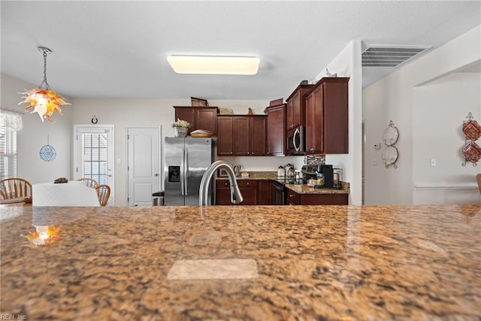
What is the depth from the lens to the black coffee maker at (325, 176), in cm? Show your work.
Opposite edges: (325, 164), (325, 188)
True size across the view ≈ 30.6 cm
Size in pixels = 188 − 164 = 24 px
Focal length ≈ 240 px
Depth = focal length × true size / size in pixels = 240 × 30.6 / 24 = 306.0 cm
